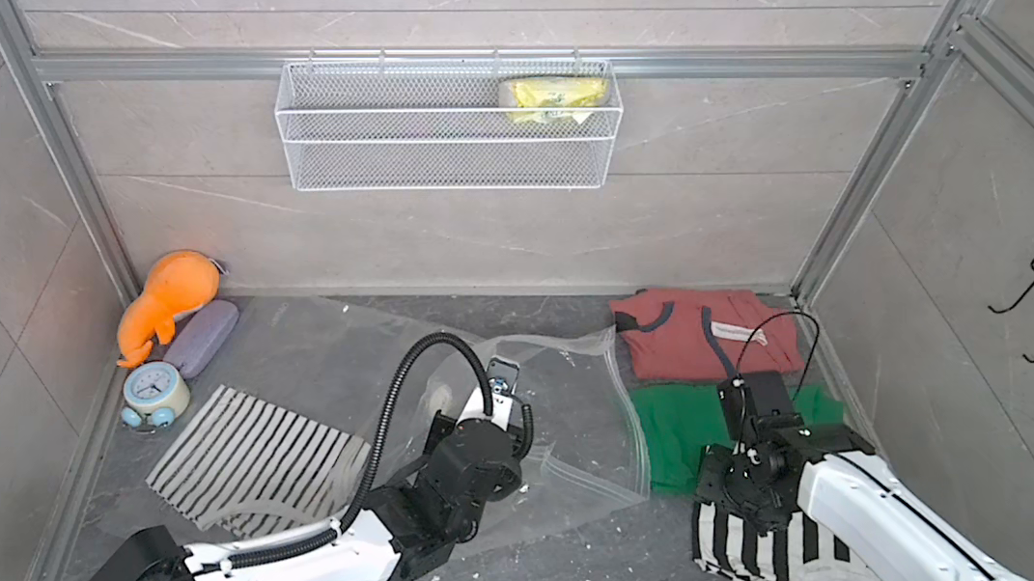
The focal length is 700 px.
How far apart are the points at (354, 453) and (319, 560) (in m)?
0.475
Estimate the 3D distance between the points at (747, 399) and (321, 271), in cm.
77.1
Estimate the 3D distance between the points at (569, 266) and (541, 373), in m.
0.239
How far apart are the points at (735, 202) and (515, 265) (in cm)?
36.7
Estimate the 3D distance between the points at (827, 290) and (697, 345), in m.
0.308
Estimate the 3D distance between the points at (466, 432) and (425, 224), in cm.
60.1
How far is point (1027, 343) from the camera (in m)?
0.826
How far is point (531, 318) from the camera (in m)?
1.198
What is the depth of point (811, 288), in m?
1.244
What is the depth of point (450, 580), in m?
0.904
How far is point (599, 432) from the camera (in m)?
1.042
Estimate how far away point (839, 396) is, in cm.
115.3
